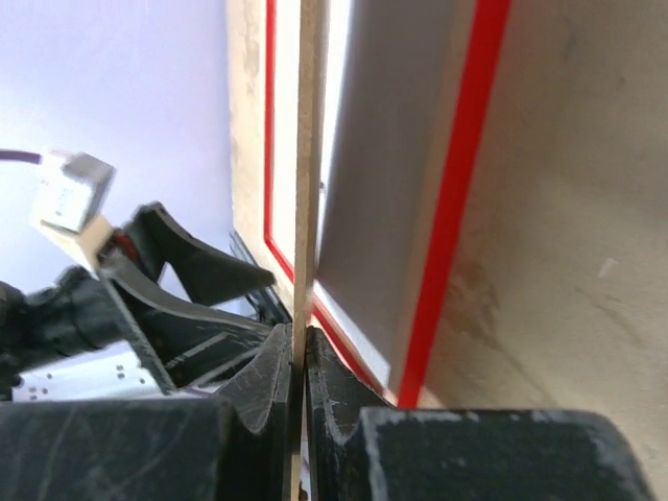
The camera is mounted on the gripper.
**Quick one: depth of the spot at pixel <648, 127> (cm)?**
Looks like 16.7 cm.

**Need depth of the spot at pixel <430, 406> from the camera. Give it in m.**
0.318 m or so.

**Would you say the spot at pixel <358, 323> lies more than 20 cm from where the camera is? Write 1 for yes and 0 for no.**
1

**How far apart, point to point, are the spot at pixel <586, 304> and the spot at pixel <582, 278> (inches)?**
roughly 0.4 in

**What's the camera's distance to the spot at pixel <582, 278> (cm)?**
Approximately 19.9 cm.

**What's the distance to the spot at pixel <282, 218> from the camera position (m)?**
The spot at pixel <282, 218> sits about 0.547 m away.

